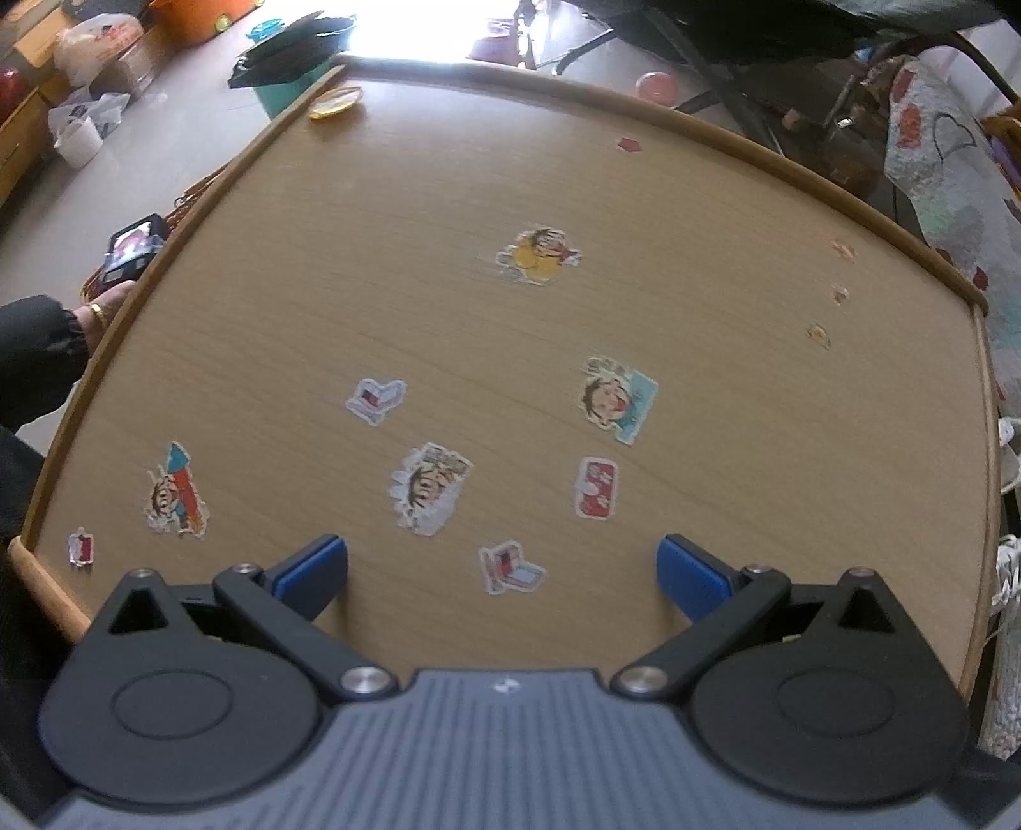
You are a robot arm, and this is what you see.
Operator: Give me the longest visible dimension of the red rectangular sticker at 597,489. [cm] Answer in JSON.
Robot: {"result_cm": 2.1}
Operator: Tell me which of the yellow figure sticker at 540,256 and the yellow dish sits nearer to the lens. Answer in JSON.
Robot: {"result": "yellow figure sticker"}
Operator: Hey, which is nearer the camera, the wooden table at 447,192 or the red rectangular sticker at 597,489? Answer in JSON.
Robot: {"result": "red rectangular sticker"}
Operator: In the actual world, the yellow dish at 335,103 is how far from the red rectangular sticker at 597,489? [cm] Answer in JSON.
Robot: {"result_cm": 26.3}
